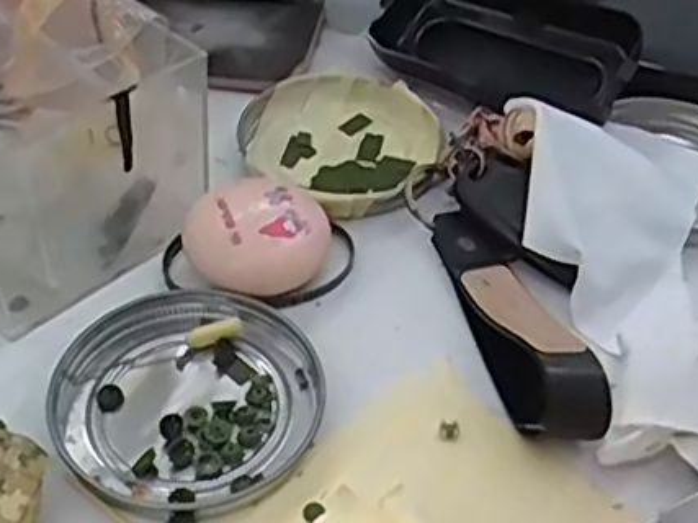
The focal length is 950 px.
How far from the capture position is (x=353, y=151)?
1.243ft

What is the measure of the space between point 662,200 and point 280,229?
0.14 meters

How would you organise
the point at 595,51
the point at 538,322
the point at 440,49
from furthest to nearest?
the point at 440,49
the point at 595,51
the point at 538,322

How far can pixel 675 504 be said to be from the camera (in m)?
0.27

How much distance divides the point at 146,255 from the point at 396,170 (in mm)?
104

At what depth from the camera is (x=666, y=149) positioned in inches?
14.99

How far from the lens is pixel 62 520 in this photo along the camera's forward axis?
257mm

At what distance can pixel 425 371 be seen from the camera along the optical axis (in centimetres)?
30.3

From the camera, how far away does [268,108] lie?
0.39 m

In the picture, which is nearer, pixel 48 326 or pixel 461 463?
pixel 461 463

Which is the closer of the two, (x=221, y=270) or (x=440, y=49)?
(x=221, y=270)

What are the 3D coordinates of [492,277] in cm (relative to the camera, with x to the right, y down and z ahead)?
(4.9, 0.5, 32.2)

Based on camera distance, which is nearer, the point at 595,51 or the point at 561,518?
the point at 561,518

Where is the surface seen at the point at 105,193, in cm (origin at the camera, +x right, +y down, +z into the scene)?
(-8.1, -2.2, 31.3)

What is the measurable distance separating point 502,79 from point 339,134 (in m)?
0.08

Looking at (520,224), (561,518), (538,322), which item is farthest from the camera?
(520,224)

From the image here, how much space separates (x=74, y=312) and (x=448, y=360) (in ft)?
0.41

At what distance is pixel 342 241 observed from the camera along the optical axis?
1.102 feet

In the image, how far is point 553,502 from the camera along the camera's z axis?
0.27 meters

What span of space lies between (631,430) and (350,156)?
16.0 centimetres

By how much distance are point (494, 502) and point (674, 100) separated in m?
0.21

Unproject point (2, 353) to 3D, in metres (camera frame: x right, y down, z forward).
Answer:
(-0.110, 0.029, 0.300)

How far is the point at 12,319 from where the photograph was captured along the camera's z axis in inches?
12.16
